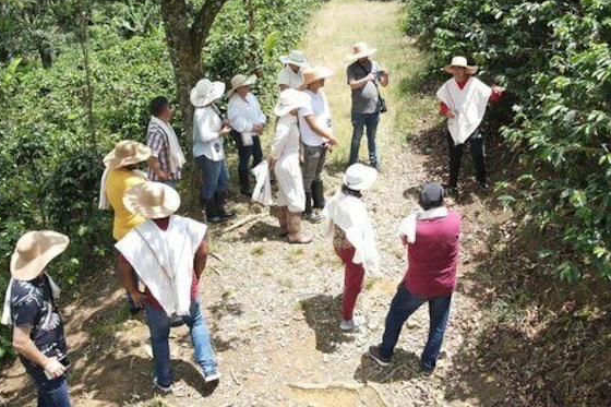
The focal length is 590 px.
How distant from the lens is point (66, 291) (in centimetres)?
744

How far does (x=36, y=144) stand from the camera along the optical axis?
27.3ft

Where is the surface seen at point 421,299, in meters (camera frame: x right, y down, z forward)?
(0.99, 0.82, 5.02)

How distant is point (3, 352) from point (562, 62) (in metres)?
6.02

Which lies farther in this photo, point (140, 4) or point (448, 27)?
point (140, 4)

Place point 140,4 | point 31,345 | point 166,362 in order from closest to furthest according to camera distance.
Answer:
point 31,345 → point 166,362 → point 140,4

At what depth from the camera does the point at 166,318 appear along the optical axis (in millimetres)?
5035

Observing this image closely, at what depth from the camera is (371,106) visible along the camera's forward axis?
800 centimetres

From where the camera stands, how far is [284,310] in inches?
252

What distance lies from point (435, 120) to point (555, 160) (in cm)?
541

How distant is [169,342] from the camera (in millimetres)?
6006

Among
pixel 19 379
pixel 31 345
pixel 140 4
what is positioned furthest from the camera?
pixel 140 4

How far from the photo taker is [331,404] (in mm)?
5293

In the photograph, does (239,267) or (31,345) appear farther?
(239,267)

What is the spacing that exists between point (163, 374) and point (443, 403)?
98.1 inches

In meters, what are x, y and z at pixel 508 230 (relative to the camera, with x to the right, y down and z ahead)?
(2.44, 0.32, 7.00)

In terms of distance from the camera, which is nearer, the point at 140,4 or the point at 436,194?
the point at 436,194

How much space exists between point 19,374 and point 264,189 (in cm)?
329

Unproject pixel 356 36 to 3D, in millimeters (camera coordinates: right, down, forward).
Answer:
(1397, -4583, 15951)

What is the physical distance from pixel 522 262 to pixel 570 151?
187cm

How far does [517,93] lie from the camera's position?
744 centimetres

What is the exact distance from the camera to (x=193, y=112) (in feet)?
24.6

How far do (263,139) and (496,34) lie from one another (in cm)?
418
